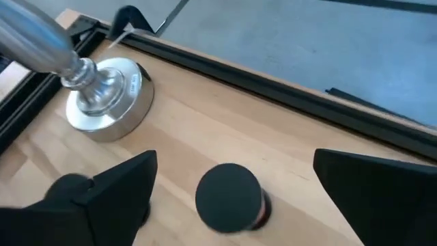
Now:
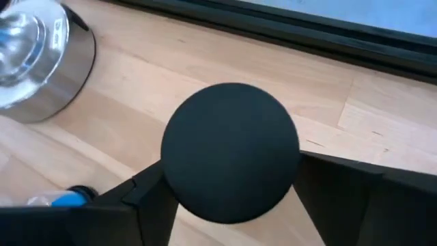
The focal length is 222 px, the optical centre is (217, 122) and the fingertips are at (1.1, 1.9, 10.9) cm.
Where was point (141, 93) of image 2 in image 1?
[184, 129]
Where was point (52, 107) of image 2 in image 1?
[120, 133]
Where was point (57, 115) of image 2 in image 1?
[121, 138]
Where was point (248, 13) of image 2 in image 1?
[266, 85]
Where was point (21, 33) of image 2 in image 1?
[113, 83]
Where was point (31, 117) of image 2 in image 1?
[104, 139]
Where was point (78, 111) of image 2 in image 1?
[137, 137]
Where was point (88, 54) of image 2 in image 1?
[149, 97]
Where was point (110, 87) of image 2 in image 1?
[162, 122]
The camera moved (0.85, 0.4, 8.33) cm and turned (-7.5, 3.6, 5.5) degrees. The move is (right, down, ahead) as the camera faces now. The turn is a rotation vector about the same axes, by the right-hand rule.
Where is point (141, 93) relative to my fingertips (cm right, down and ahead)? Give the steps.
Same point in image 1: (184, 129)
Lens distortion: small
With the camera's turn undone = (184, 129) rotated by (7.5, -3.6, -5.5) degrees = (169, 104)
Disparity in x = 169 - 141 = 28 px
Pixels from centre = 169 - 217 = -48 px
Depth = (focal length * move right - pixels from centre * move ahead) / disparity = (222 * 0.85 - (-48) * 8.33) / 28 = (188.7 - (-399.84)) / 28 = 588.54 / 28 = 21.0 cm
Right of the camera = (x - centre x) * depth / focal length = (141 - 217) * 21.0 / 222 = -7.2 cm
Down from the camera = (y - centre y) * depth / focal length = (93 - 122) * 21.0 / 222 = -2.7 cm
From the fingertips = (right, down, depth) - fingertips = (-7.2, -2.7, 21.0) - (1.1, 1.9, 10.9) = (-8.3, -4.6, 10.1) cm
Between the fingers? no
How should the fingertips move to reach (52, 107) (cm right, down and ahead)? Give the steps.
Same point in image 1: (120, 133)
Lens distortion: small
With the camera's turn undone = (120, 133) rotated by (7.5, -3.6, -5.5) degrees = (103, 114)
Disparity in x = 103 - 52 = 51 px
Pixels from centre = 103 - 217 = -114 px
Depth = (focal length * move right - pixels from centre * move ahead) / disparity = (222 * 0.85 - (-114) * 8.33) / 51 = (188.7 - (-949.62)) / 51 = 1138.32 / 51 = 22.3 cm
Right of the camera ~ -16.7 cm
Down from the camera ~ -1.5 cm
From the fingertips = (right, down, depth) - fingertips = (-16.7, -1.5, 22.3) - (1.1, 1.9, 10.9) = (-17.8, -3.4, 11.4) cm
Between the fingers? no
